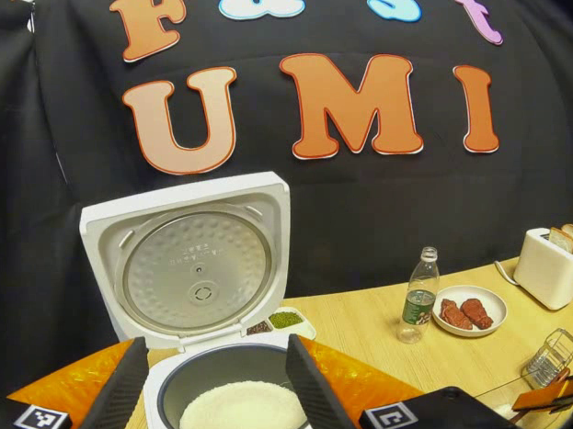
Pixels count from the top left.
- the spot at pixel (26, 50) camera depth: 0.537 meters
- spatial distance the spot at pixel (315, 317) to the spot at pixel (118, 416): 0.629 meters
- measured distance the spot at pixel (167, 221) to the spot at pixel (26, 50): 0.991 meters
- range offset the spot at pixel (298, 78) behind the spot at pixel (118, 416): 0.570 meters
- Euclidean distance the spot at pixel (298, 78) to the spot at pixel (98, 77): 0.612 meters
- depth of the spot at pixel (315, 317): 0.661 meters
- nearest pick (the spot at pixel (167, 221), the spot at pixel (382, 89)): The spot at pixel (167, 221)
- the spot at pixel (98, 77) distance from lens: 0.686 meters
